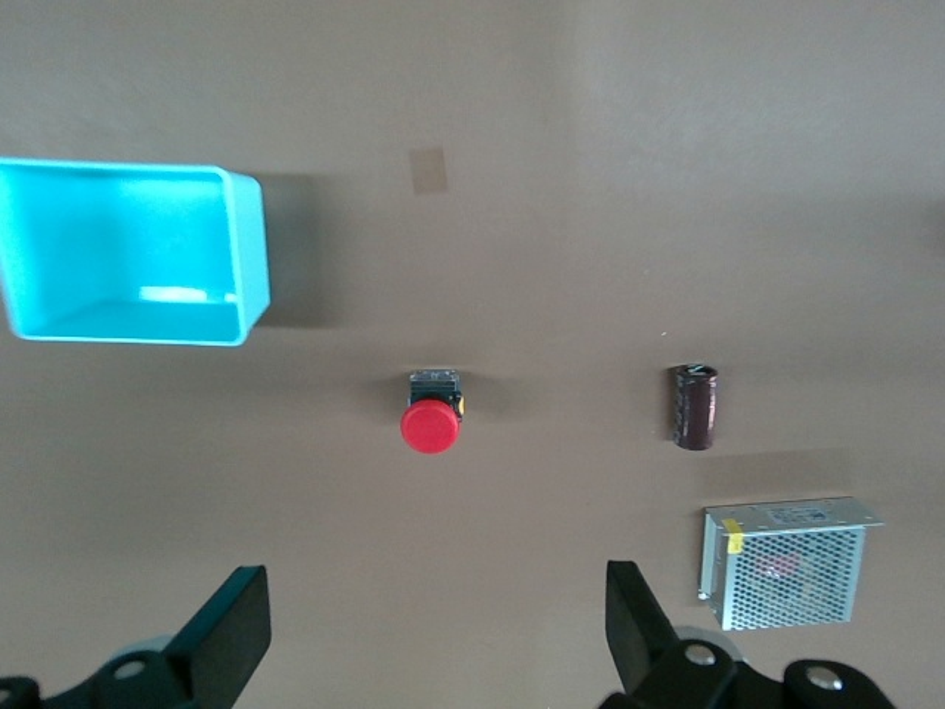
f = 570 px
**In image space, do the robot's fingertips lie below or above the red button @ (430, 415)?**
below

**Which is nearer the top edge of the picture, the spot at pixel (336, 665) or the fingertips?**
the fingertips

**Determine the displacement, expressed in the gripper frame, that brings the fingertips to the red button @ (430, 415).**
2.1 cm to the left, then 0.6 cm up, then 22.3 cm forward

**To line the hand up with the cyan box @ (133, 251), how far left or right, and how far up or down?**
24.1 cm to the left, then 11.9 cm up

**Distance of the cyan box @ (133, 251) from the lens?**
41.5 cm

